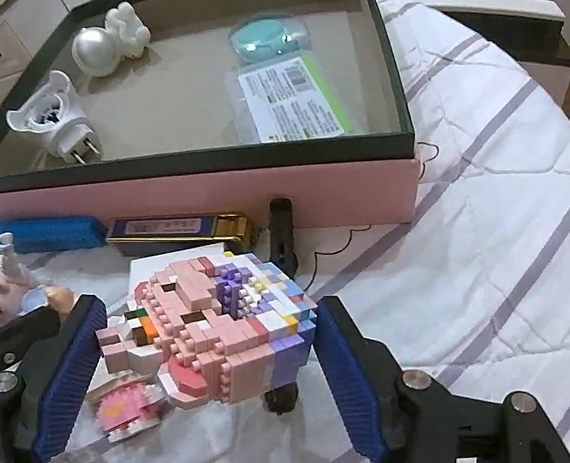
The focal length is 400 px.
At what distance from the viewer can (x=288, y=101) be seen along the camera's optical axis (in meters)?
0.203

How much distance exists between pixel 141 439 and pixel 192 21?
1.112ft

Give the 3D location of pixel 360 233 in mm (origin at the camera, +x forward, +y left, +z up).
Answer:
(193, -37, -1)

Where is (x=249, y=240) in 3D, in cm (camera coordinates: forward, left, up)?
(19.6, 1.7, -0.5)

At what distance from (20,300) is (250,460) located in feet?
0.463

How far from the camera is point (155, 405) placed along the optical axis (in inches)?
6.18

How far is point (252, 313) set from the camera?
0.115 meters

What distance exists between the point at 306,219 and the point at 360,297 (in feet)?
0.151

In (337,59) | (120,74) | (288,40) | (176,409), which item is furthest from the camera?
(120,74)

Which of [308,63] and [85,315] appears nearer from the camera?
[85,315]

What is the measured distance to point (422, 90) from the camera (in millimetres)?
235

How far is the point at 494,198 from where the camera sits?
188mm

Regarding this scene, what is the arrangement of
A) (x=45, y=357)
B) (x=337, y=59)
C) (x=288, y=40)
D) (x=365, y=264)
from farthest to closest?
(x=337, y=59) > (x=288, y=40) > (x=365, y=264) > (x=45, y=357)

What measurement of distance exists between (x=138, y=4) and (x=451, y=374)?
14.92 inches

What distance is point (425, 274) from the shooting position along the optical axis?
0.176m

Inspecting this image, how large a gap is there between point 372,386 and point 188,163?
12.4 centimetres

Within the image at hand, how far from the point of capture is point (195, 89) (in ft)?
0.909

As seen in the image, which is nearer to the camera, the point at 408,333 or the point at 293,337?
the point at 293,337

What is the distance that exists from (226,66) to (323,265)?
0.599 feet

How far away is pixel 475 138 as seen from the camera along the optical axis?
8.21 inches

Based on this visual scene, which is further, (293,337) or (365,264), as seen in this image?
(365,264)

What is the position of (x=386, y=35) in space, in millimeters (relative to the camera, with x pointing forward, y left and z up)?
(191, -58, 102)

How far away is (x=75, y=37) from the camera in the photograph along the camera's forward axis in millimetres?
317
